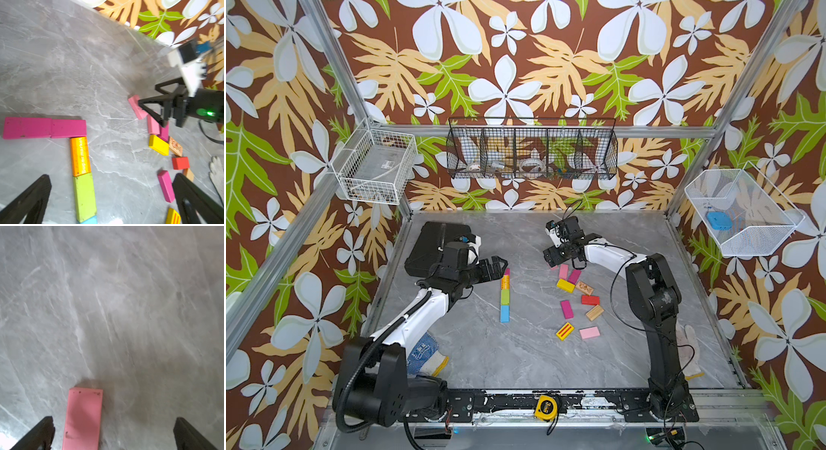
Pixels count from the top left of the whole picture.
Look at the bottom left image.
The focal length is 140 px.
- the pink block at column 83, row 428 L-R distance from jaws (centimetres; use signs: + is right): -2.6
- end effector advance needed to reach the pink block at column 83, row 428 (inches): 0.4
